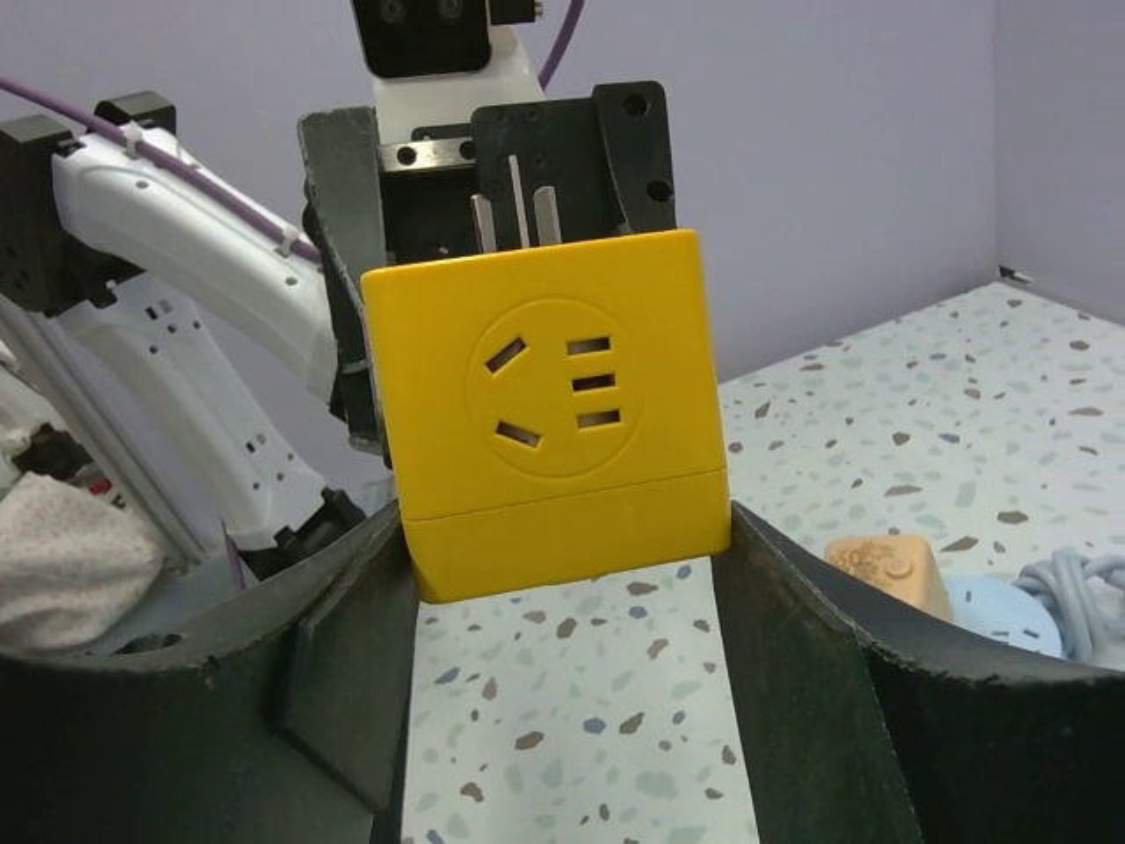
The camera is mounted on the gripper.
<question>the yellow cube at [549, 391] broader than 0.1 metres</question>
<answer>No</answer>
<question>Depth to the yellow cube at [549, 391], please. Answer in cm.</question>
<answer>12 centimetres, roughly.</answer>
